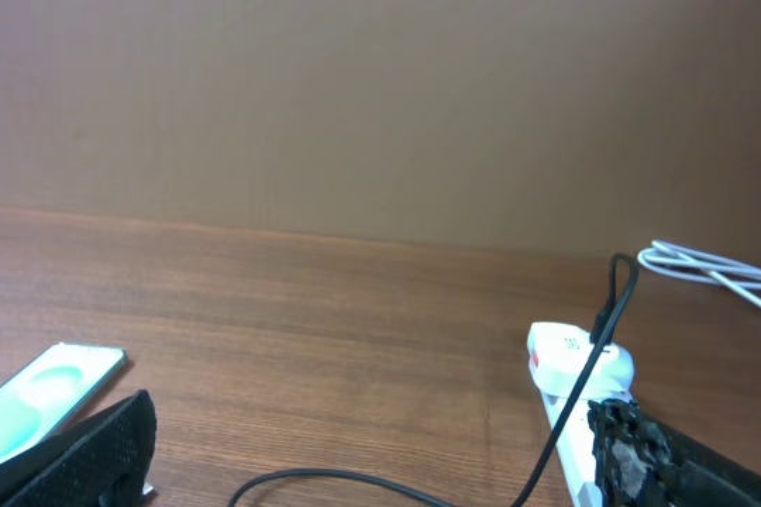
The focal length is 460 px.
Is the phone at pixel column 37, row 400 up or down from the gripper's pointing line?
The gripper should go down.
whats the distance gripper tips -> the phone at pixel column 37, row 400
Something like 13.8 inches.
